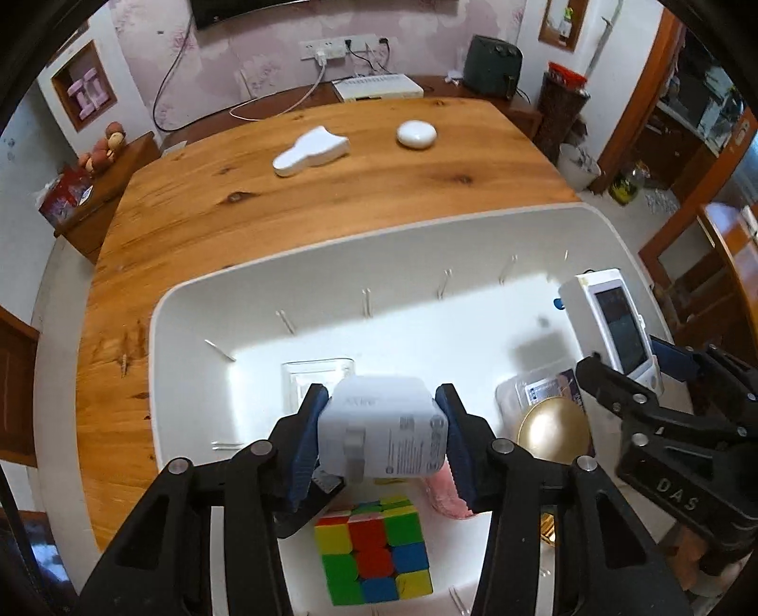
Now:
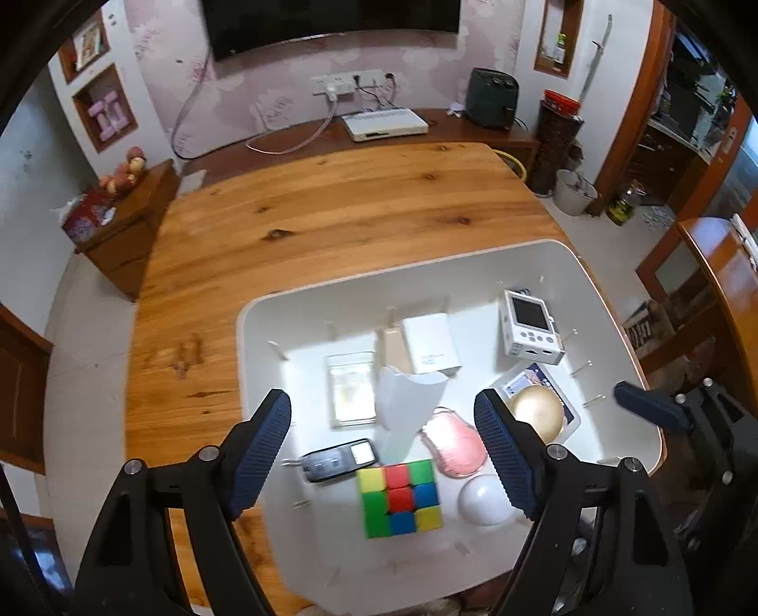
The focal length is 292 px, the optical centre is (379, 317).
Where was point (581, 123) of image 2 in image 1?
[586, 98]
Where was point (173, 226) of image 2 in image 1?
[132, 198]
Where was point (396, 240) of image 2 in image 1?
[380, 200]
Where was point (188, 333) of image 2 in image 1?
[134, 320]
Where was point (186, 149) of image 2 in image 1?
[168, 121]
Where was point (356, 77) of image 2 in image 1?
[347, 41]
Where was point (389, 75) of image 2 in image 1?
[383, 39]
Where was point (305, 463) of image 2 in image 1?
hidden
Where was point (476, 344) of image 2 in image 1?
[483, 336]
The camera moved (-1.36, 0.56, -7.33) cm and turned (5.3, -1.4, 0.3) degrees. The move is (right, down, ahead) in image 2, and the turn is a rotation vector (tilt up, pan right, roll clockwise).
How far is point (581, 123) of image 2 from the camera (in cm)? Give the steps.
Match in image 1: (586, 98)
Lens distortion: too large to triangulate
Depth by eye ~ 92.6 cm
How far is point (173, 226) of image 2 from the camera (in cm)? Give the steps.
Match in image 1: (132, 198)
Lens distortion: too large to triangulate
Depth by eye ~ 38.7 cm
